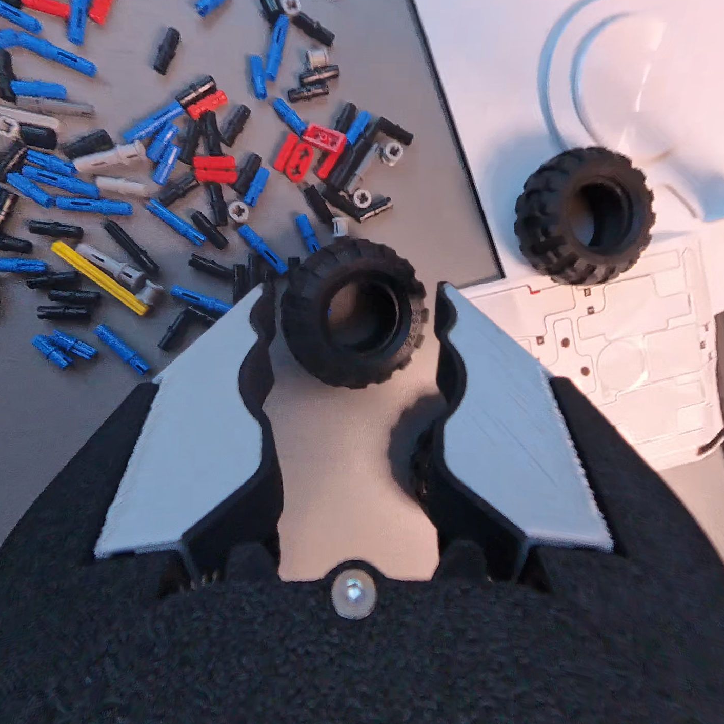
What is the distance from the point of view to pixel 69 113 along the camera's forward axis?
0.466 ft

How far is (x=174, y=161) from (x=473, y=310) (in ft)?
0.405

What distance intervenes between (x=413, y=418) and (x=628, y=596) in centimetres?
12.8

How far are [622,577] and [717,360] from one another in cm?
21.3

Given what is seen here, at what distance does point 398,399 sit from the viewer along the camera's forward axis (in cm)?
18.3

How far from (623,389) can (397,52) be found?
0.183 metres

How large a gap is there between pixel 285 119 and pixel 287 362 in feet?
0.318

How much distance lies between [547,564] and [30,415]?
17.8cm

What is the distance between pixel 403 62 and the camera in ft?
0.539

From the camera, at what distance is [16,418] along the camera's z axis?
0.155m

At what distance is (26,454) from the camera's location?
15.7 cm

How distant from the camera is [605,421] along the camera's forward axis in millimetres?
84

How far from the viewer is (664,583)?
6.0 centimetres

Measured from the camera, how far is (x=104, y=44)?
14.3cm

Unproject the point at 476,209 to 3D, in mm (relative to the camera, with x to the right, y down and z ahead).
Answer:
(51, -69, 179)

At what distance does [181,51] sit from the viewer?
14.8 cm

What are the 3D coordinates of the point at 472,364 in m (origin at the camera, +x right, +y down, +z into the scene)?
(0.026, 0.000, 0.097)

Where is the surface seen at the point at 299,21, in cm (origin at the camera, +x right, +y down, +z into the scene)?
(-2.4, -13.5, 15.1)
